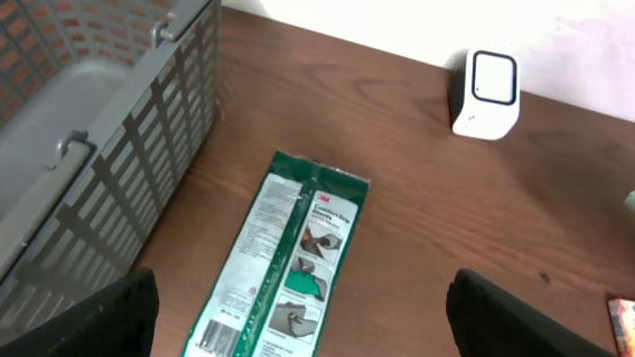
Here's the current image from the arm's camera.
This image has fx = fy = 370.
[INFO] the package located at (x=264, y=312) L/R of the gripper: left
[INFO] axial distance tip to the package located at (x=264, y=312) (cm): 22.0
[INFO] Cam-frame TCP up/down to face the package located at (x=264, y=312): down
